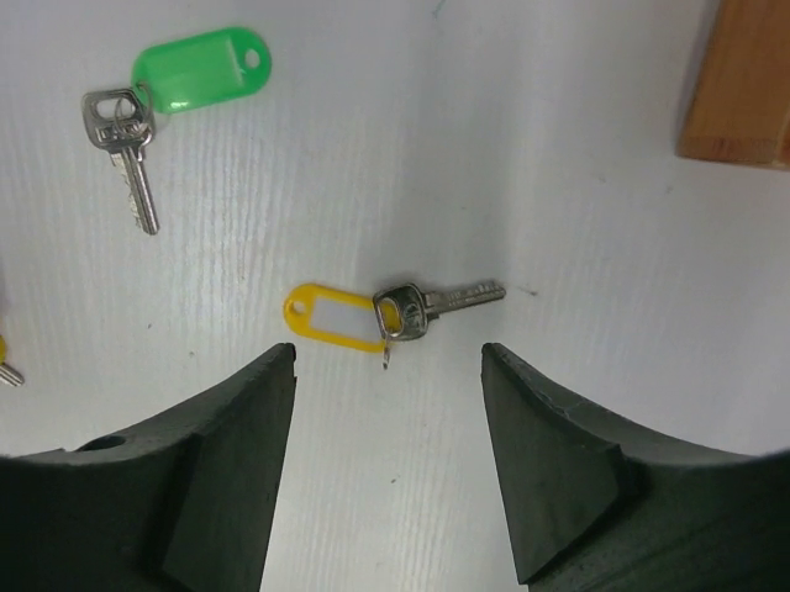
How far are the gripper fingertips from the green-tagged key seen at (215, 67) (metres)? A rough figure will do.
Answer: 0.11 m
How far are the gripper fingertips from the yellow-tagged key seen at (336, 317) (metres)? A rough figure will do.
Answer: 0.05 m
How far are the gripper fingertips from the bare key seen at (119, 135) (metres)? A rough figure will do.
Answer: 0.13 m
